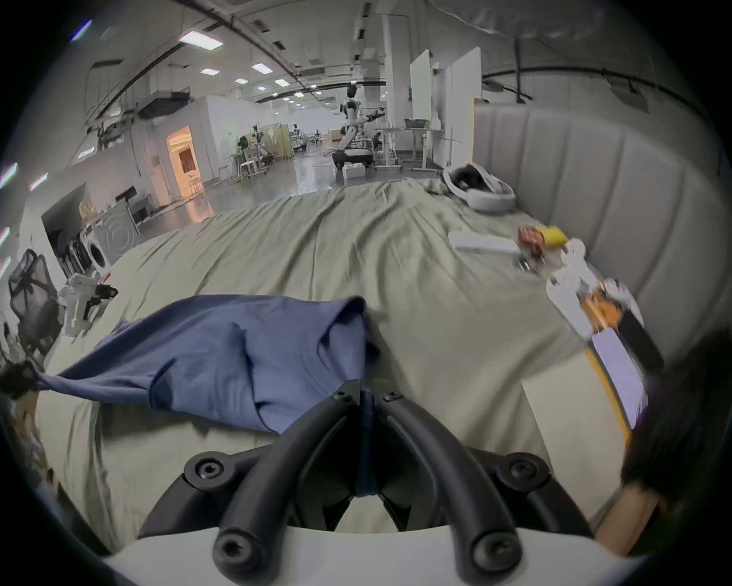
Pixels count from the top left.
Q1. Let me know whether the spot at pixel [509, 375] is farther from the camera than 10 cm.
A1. Yes.

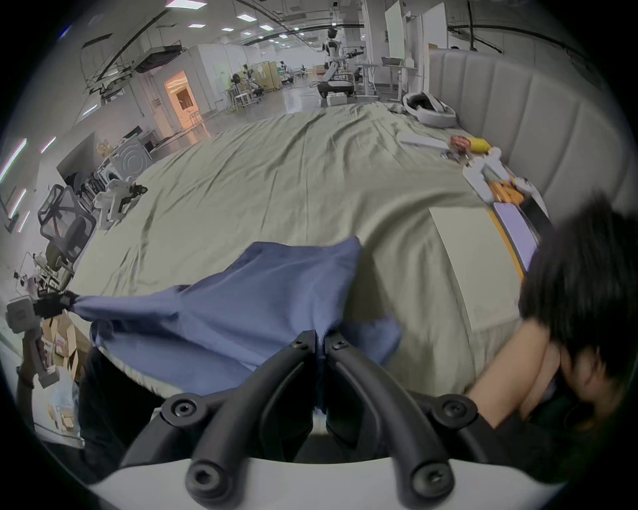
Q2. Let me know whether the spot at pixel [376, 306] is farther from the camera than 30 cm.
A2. No.

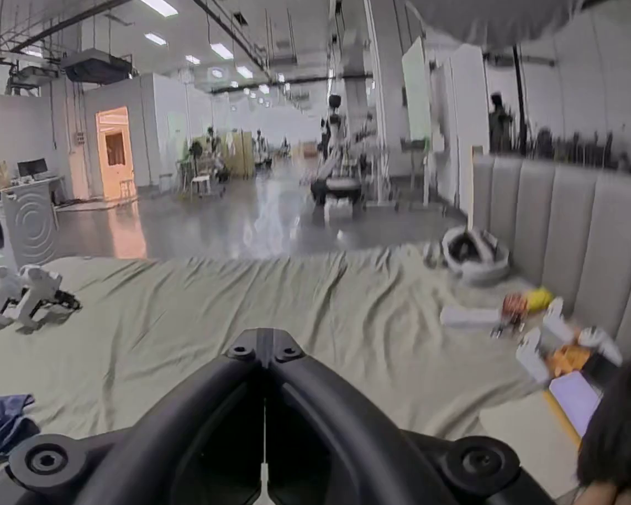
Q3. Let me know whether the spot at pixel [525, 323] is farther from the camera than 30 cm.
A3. Yes.

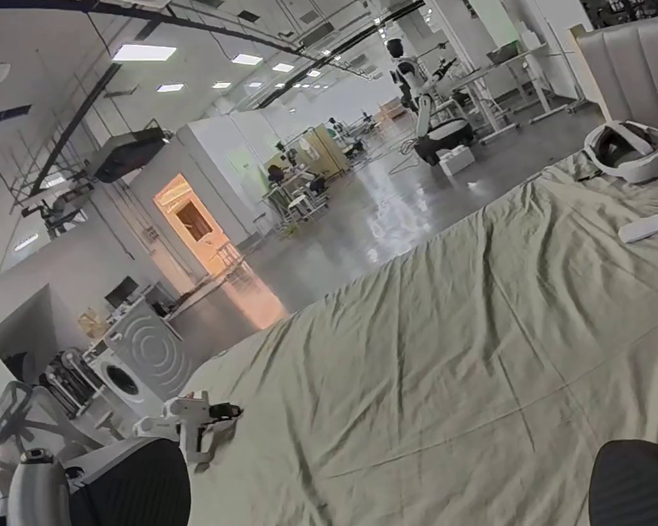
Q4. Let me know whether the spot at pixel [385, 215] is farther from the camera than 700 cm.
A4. No.

